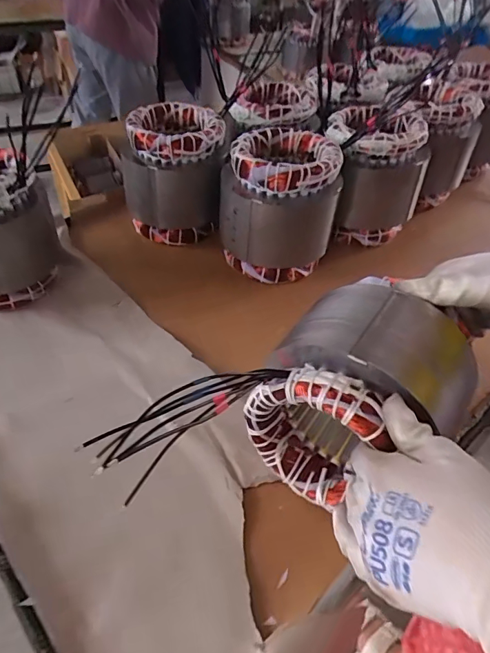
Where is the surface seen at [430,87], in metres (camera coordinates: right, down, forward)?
(0.307, -0.399, 0.774)

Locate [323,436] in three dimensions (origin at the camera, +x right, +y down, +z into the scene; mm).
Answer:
(67, 95, 395)

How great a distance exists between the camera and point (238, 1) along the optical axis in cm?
195.9

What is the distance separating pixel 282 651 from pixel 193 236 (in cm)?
52.3

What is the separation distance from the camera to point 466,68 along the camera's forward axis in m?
0.82

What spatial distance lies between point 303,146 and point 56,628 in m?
0.57

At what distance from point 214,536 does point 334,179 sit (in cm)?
41.8

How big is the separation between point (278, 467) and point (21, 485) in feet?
0.73

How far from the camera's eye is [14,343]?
1.634 ft

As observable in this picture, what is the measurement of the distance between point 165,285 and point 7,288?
0.20m

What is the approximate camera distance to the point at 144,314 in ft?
1.80

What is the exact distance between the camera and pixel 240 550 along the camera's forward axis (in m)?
0.36

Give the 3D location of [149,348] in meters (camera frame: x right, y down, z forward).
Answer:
(-0.110, 0.025, 0.507)

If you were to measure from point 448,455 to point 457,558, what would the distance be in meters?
0.06

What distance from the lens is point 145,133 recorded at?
1.857 ft

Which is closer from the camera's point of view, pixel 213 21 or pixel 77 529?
pixel 77 529

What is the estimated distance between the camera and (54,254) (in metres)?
0.57

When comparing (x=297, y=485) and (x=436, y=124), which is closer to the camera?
(x=297, y=485)

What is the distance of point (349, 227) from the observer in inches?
26.03

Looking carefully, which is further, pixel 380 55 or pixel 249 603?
pixel 380 55

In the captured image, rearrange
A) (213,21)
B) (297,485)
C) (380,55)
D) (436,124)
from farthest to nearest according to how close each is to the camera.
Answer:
(213,21) → (380,55) → (436,124) → (297,485)

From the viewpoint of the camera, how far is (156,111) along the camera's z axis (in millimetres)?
637

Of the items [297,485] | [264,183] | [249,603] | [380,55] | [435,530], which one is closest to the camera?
[435,530]
